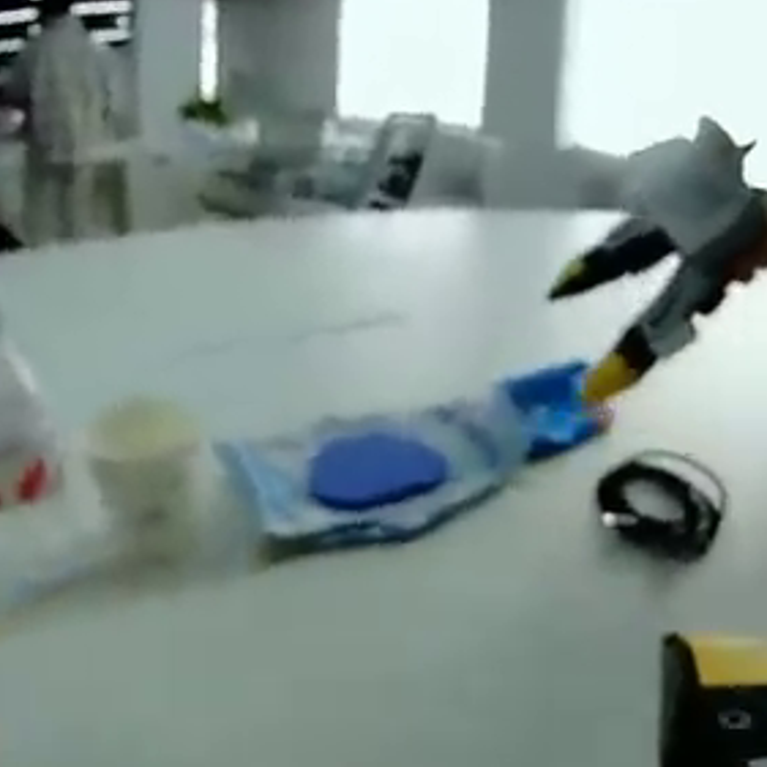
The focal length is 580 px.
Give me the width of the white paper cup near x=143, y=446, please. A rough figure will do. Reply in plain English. The white paper cup near x=143, y=446 is approximately 0.06 m in width.
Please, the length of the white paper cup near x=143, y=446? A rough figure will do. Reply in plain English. Taking its longest dimension, the white paper cup near x=143, y=446 measures about 0.10 m.
